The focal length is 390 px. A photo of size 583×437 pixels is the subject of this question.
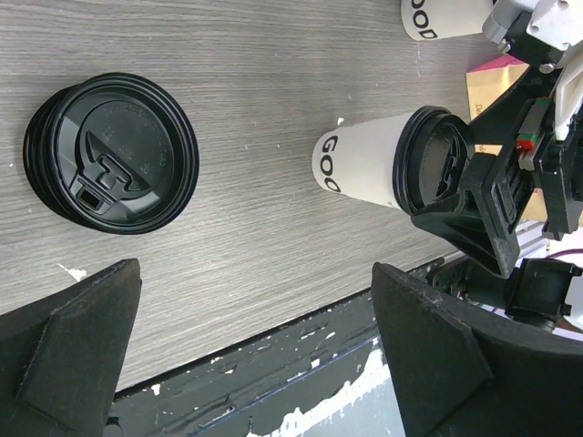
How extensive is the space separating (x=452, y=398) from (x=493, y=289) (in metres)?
0.526

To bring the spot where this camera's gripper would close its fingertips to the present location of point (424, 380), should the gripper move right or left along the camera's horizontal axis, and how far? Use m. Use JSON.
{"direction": "right", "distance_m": 0.049}

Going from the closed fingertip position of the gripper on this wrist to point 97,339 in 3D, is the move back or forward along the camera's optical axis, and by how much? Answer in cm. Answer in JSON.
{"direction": "back", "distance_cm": 4.2}

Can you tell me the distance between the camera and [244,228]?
348 millimetres

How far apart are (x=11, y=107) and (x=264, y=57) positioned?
0.199 meters

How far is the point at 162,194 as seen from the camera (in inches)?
9.62

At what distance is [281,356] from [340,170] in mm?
193

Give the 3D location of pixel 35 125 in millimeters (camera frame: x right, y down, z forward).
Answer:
(-141, -51, 204)

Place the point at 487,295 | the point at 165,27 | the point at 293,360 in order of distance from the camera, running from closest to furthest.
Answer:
the point at 165,27 → the point at 293,360 → the point at 487,295

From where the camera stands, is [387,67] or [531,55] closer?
[531,55]

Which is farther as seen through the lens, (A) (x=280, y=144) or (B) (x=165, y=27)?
(A) (x=280, y=144)

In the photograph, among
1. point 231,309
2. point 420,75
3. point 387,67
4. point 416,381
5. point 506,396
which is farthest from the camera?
point 420,75

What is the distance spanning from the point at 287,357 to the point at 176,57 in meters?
0.296

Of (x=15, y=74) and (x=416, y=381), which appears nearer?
(x=416, y=381)

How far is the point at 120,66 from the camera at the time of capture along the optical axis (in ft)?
0.869

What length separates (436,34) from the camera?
435mm

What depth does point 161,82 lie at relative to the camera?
0.933 ft

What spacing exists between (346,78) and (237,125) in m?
0.140

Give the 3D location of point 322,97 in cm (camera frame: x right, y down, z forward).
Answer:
(2.9, -11.7, 38.6)

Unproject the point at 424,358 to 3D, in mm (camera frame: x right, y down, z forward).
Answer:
(34, 36, 105)

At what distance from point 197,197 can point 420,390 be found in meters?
0.244

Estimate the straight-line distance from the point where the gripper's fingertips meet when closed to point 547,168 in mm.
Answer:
159

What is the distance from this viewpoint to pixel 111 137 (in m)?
0.216

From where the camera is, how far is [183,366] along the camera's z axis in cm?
32.6

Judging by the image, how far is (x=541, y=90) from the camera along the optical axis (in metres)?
0.264

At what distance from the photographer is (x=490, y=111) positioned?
30.4 cm

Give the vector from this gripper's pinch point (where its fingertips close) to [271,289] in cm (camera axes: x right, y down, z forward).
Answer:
(-0.6, 4.9, 22.7)
